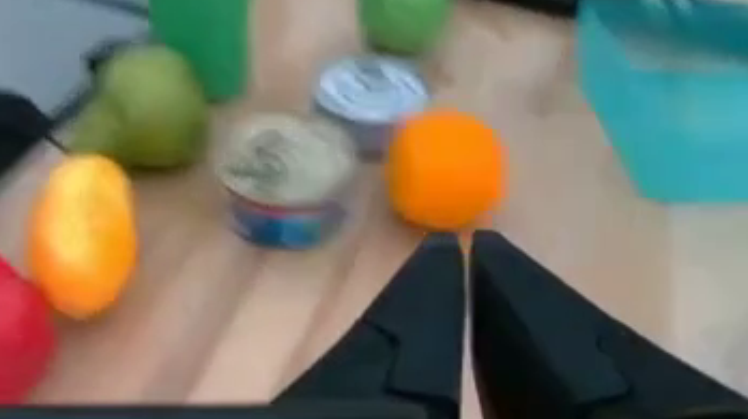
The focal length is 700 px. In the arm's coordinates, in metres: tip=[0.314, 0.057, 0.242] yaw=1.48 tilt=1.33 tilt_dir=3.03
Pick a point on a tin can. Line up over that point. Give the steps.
Tin can: pixel (286, 160)
Going straight down, the gripper lands: below the picture
Offset right in the picture ≈ -0.060 m
Offset up in the picture ≈ 0.262 m
Picture right, in the arm's axes = (cos(yaw), sin(yaw)) = (cos(1.48), sin(1.48)) = (0.091, 0.996)
Picture up, in the arm's axes = (-sin(yaw), cos(yaw)) = (-0.996, 0.091)
Move = offset right * picture right + offset up * picture up = -0.060 * (0.091, 0.996) + 0.262 * (-0.996, 0.091) = (-0.266, -0.036) m
Goal = tip + move = (0.314, 0.057) + (-0.266, -0.036) = (0.048, 0.021) m
Length of the move = sqrt((-0.266)^2 + (-0.036)^2) = 0.268 m
Lined up to begin with (within 0.02 m)? 0.268 >= 0.02, so no
